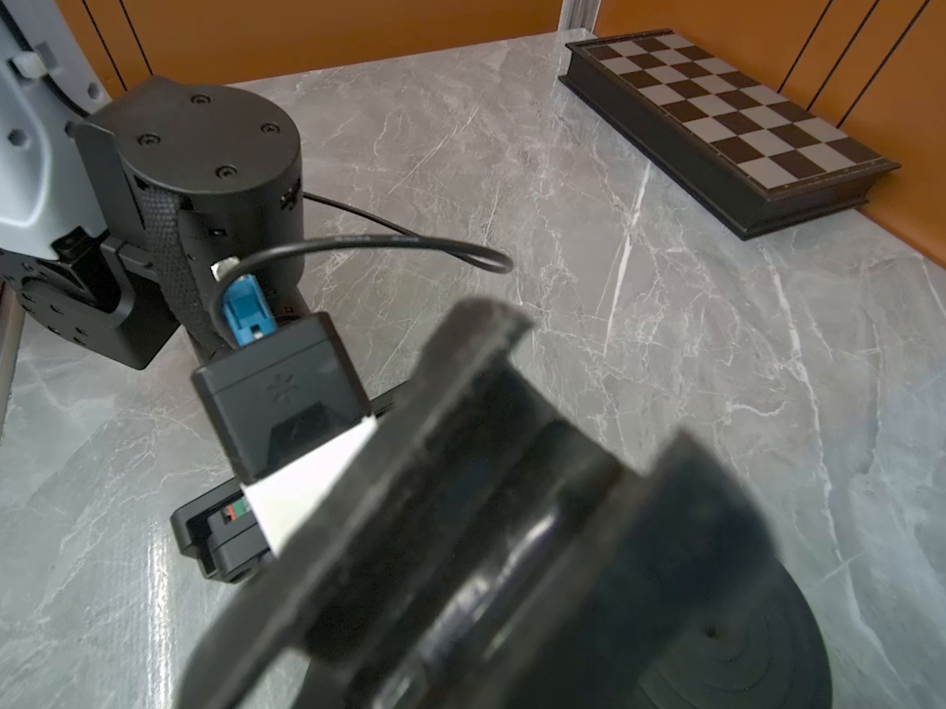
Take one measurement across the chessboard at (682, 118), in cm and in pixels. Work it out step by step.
Actual size: about 31.4 cm
Edges: (573, 53), (837, 210)
Size in the image = sqrt((837 - 573)^2 + (210 - 53)^2) = 307 px
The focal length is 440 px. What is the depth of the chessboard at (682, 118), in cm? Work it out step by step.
Distance from the camera = focal length * actual size / size in the image = 440 * 31.4 / 307 = 45.0 cm
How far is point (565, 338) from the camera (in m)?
0.32
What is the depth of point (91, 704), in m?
0.20
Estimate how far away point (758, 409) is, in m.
0.29
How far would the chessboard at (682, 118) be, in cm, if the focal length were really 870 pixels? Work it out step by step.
Distance from the camera = focal length * actual size / size in the image = 870 * 31.4 / 307 = 89.0 cm
